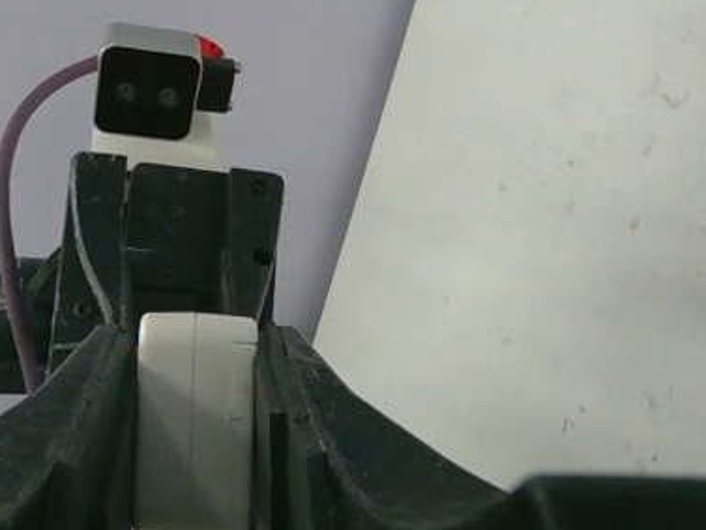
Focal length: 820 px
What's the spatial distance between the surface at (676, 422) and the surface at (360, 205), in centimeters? Approx. 43.4 cm
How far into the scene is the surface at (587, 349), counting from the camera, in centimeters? Approx. 54.1 cm
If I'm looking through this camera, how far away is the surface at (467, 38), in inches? Approx. 29.1 in
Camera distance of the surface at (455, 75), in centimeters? Approx. 74.3 cm
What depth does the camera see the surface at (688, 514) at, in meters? Approx. 0.036 m
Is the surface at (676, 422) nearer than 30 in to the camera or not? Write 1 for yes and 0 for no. 1
